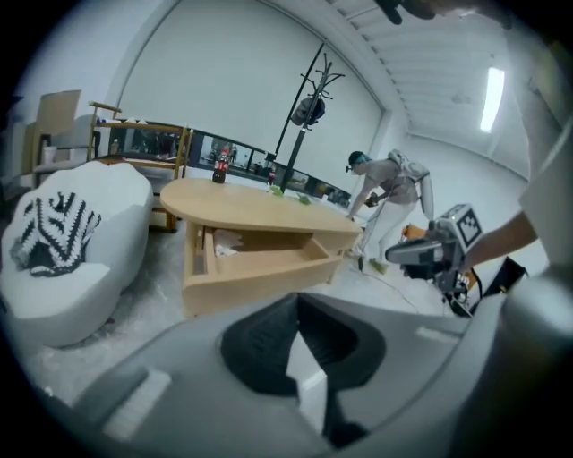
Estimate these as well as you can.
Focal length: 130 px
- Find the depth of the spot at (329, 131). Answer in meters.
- Approximately 1.57 m.
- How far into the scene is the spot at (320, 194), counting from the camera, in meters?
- Approximately 2.20 m.
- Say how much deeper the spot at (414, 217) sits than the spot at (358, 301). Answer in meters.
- Approximately 1.48 m.
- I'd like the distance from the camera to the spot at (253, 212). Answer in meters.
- Approximately 0.39 m.
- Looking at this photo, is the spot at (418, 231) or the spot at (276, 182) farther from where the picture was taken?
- The spot at (418, 231).
